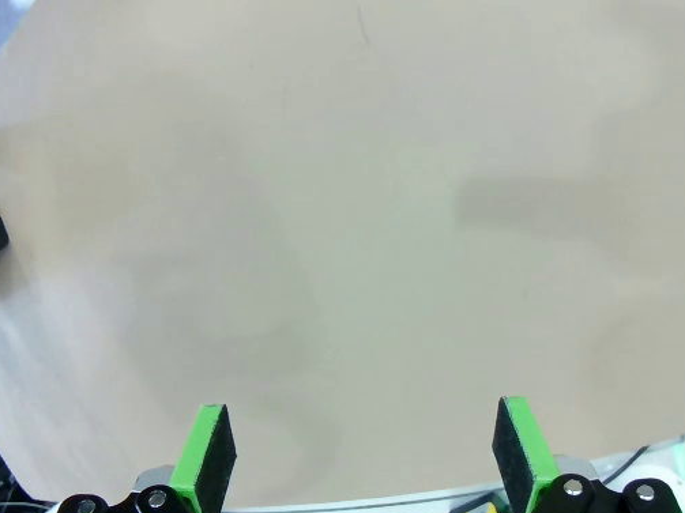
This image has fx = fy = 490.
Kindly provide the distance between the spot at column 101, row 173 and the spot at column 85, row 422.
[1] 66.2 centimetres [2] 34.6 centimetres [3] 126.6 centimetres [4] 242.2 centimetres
2
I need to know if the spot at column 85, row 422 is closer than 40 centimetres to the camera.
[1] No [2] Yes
1
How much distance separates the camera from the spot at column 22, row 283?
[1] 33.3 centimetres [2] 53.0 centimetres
2
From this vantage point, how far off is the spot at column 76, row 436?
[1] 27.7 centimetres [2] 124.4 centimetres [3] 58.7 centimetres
3
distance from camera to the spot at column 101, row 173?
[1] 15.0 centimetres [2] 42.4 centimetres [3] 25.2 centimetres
2
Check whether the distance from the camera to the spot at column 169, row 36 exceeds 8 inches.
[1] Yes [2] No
1
